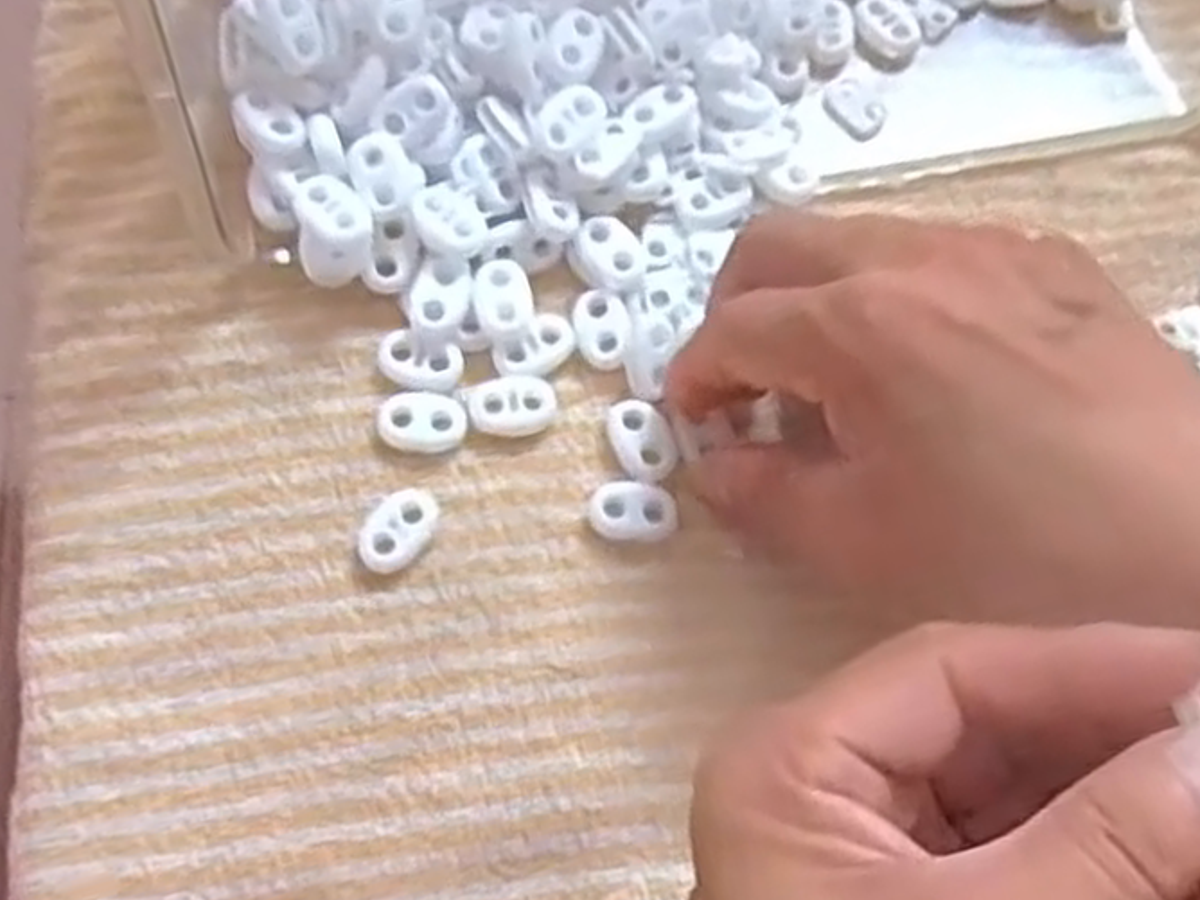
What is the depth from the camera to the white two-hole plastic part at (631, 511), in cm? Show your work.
Opposite edges: (586, 512), (677, 511)
True size across the line of sight ≈ 2.3 cm
Apparent size = √((677 - 586)² + (512 - 511)²) = 91 px
Focal length ≈ 1350 px
Depth = focal length · true size / apparent size = 1350 · 2.3 / 91 = 34.1 cm
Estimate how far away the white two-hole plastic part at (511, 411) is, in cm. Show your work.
Opposite edges: (465, 407), (558, 407)
True size across the line of sight ≈ 2.4 cm
Apparent size = 558 - 465 = 93 px
Depth = focal length · true size / apparent size = 1350 · 2.4 / 93 = 34.8 cm
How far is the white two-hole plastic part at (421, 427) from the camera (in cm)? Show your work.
Opposite edges: (375, 423), (468, 423)
True size across the line of sight ≈ 2.4 cm
Apparent size = 468 - 375 = 93 px
Depth = focal length · true size / apparent size = 1350 · 2.4 / 93 = 34.8 cm
